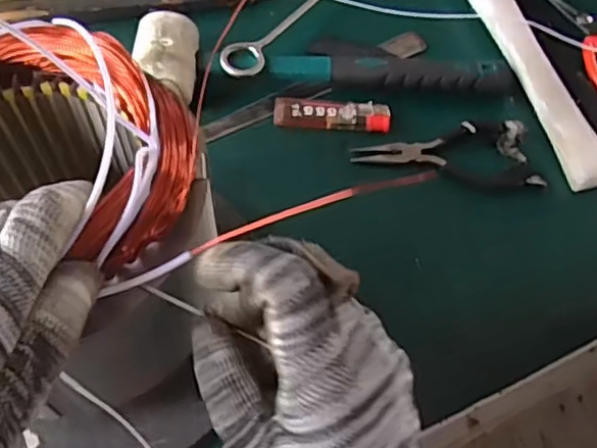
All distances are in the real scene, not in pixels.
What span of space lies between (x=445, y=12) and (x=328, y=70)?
133 millimetres

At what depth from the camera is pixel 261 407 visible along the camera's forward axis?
0.239 meters

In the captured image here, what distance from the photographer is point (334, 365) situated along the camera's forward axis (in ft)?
0.713

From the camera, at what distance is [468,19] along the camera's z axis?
20.84 inches

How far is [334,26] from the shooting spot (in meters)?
0.518

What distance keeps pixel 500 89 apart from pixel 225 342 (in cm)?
33.0

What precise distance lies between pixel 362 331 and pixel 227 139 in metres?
0.260

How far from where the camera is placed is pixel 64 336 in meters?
0.217

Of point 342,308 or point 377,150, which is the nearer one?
point 342,308

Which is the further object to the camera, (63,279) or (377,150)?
(377,150)

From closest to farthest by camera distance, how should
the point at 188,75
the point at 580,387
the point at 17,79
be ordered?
the point at 17,79 < the point at 188,75 < the point at 580,387

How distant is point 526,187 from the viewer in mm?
450

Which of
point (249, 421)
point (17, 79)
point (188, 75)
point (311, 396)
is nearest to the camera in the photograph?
point (311, 396)

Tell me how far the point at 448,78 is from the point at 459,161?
0.068 m

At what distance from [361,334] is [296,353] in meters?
0.030

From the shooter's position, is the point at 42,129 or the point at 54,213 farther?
the point at 42,129

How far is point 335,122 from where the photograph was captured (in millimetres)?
475

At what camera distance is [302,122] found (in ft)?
1.555

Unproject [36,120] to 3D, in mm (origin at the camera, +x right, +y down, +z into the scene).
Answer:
(-133, -52, 320)

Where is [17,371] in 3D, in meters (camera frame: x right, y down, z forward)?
(-0.089, 0.046, 0.208)

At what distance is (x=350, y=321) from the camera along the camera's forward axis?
0.233 metres

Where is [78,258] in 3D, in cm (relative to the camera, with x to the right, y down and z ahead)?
(-8.0, 1.2, 23.6)

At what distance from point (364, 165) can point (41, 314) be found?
0.961 feet
